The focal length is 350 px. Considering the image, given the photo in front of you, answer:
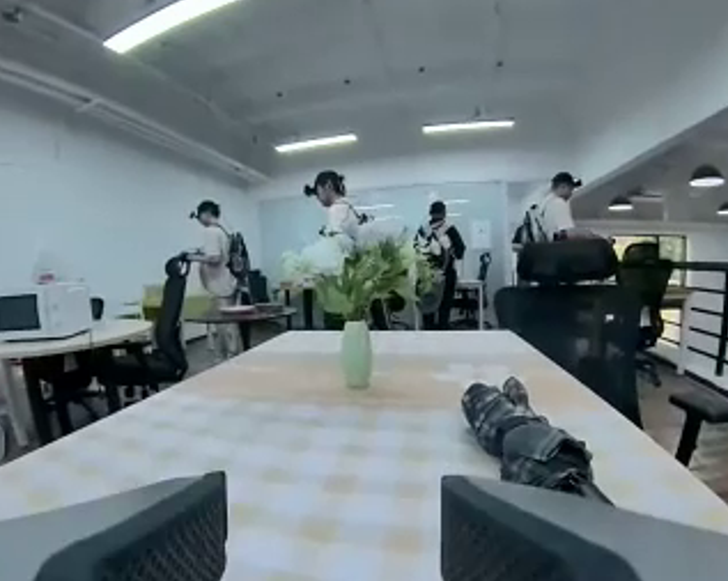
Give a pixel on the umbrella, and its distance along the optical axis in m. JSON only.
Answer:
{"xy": [520, 432], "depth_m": 0.324}

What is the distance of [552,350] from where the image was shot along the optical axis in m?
1.174

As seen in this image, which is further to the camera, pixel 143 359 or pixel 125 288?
pixel 125 288

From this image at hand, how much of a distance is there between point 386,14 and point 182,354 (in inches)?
178.46

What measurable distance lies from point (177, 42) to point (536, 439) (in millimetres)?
5407

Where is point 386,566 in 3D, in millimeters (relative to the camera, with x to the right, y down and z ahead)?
(23, 223, 235)

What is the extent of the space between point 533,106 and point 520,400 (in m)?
7.227

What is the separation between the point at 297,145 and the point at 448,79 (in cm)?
279.7

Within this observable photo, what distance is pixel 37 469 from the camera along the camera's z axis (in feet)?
0.987

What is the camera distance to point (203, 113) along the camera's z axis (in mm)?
5037

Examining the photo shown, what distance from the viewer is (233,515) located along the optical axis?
28.7cm

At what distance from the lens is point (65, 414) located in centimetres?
166.7

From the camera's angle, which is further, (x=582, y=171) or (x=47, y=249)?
(x=582, y=171)

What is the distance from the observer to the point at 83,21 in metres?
2.554

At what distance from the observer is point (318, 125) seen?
6.479 metres

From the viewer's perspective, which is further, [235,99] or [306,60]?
[235,99]

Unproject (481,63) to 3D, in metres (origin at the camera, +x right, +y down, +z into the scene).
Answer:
(1.870, -3.525, 4.814)

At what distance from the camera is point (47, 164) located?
2.760 m
